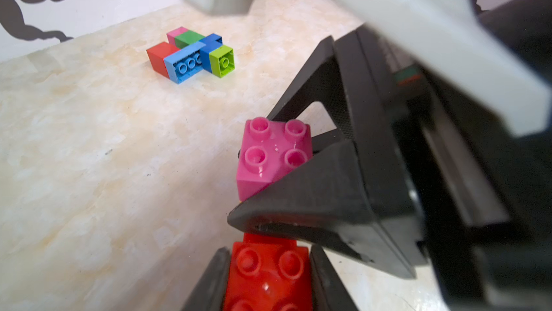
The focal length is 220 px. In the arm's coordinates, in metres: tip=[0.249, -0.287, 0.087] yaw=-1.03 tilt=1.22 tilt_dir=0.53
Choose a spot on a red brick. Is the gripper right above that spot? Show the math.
Red brick: at (265, 289)
Where the gripper would land: (266, 261)
Gap right in the image ≈ 0.000 m
Gap up in the image ≈ -0.012 m
Image right, in the arm's axes = (cos(yaw), sin(yaw)) = (cos(-1.03), sin(-1.03)) = (0.515, -0.857)
Image up, in the arm's axes = (-sin(yaw), cos(yaw)) = (0.857, 0.515)
Move = gap right · image right + gap up · image up = 0.000 · (0.515, -0.857) + (-0.012) · (0.857, 0.515) = (-0.010, -0.006) m
Goal = tip + move = (0.249, -0.287) + (-0.010, -0.006) = (0.239, -0.293) m
Distance to move = √((-0.010)² + (-0.006)²) = 0.012 m
Lined up (within 0.02 m)? 0.012 < 0.02, so yes
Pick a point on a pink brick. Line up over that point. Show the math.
Pink brick: at (271, 155)
Where the gripper would land: (266, 261)
Gap right in the image ≈ 0.002 m
Gap up in the image ≈ 0.030 m
Image right, in the arm's axes = (cos(yaw), sin(yaw)) = (cos(-1.03), sin(-1.03)) = (0.515, -0.857)
Image up, in the arm's axes = (-sin(yaw), cos(yaw)) = (0.857, 0.515)
Move = gap right · image right + gap up · image up = 0.002 · (0.515, -0.857) + 0.030 · (0.857, 0.515) = (0.027, 0.014) m
Goal = tip + move = (0.249, -0.287) + (0.027, 0.014) = (0.276, -0.273) m
Distance to move = √(0.027² + 0.014²) = 0.030 m
Lined up before moving (within 0.02 m)? 0.030 ≥ 0.02, so no
